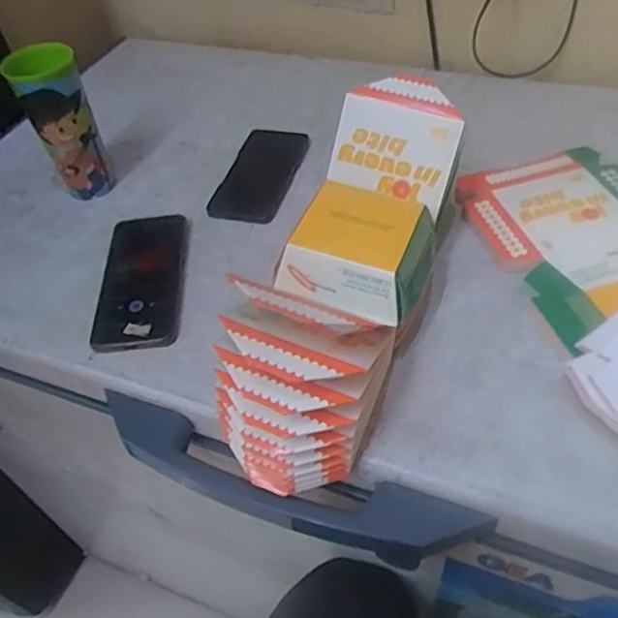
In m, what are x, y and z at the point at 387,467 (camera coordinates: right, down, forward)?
(0.060, 0.121, 0.456)

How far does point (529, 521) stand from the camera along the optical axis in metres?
0.423

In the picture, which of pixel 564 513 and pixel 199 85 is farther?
pixel 199 85

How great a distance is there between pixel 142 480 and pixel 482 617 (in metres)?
0.448

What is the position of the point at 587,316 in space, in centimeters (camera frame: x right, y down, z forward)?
(23.6, 0.6, 50.6)

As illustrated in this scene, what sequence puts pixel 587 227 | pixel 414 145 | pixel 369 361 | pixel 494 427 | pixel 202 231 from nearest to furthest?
pixel 369 361 < pixel 494 427 < pixel 414 145 < pixel 587 227 < pixel 202 231

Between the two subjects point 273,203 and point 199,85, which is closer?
point 273,203

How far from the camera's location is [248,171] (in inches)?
27.49

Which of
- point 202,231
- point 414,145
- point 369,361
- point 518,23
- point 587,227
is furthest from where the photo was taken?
point 518,23

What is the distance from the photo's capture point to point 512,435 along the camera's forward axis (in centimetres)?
46.2

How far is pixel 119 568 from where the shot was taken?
3.958 ft

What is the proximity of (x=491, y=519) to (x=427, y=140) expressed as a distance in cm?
31.2

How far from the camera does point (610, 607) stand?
1.554 ft

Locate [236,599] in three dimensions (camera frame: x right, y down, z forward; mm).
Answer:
(-152, 612, 1259)

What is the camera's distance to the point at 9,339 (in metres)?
0.626

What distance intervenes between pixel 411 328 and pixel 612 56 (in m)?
0.498

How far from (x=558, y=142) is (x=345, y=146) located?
30.7 cm

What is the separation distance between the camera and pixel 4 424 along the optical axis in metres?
0.747

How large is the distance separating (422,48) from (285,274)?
1.787 ft

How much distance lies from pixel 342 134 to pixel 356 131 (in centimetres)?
1.4

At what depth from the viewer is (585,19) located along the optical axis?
0.744m

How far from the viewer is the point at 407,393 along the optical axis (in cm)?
49.0

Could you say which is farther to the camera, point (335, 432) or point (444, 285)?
point (444, 285)
